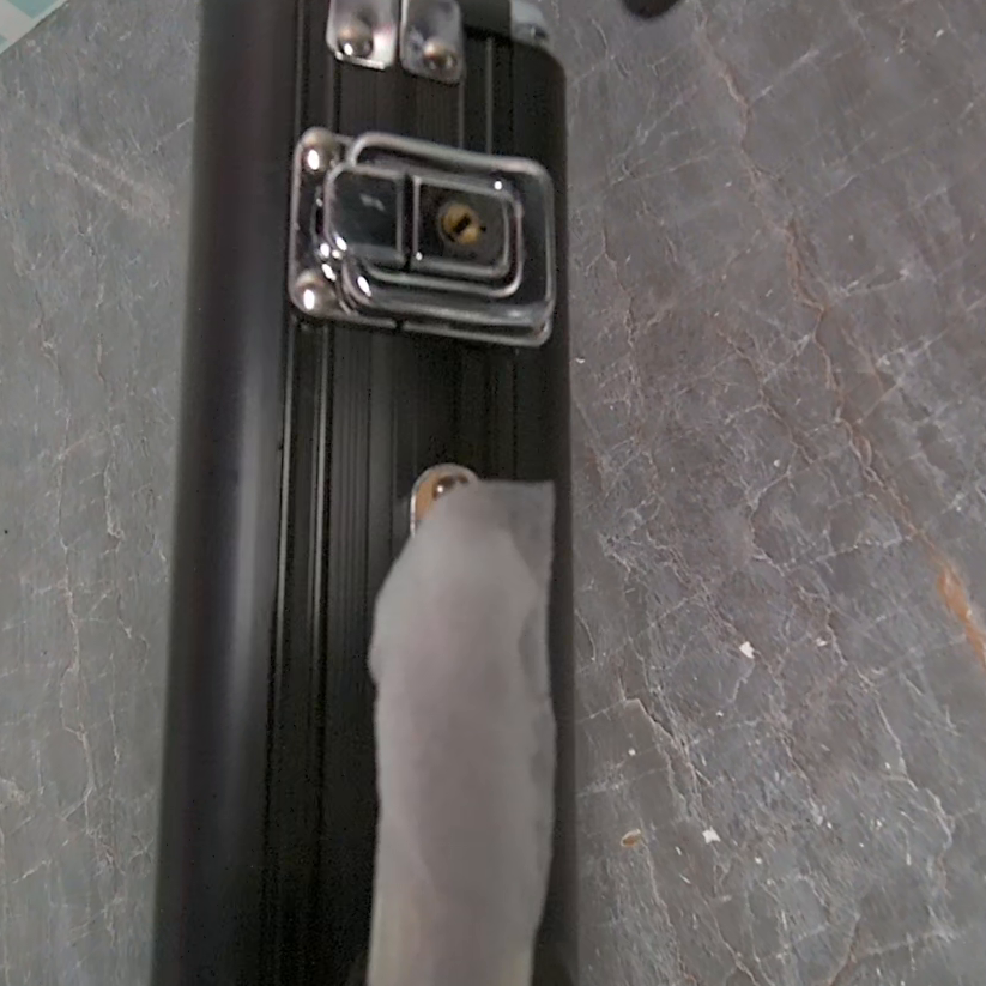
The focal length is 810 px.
A gripper closing on the chrome latch at (419, 225) needs an opening of about 2.9 cm.
